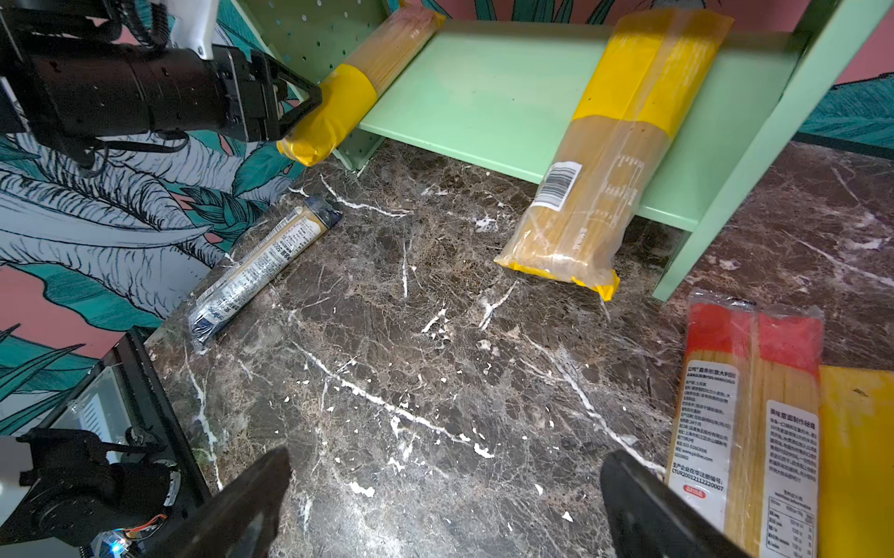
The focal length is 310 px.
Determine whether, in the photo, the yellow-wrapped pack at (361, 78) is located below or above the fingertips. above
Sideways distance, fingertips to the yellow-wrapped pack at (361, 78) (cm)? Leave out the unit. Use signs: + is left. +9.4
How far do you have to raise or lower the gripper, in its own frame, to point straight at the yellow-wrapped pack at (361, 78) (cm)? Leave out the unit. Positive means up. +13.0
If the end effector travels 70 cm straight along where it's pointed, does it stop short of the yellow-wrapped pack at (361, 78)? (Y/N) N
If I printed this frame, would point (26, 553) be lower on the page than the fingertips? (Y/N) Y
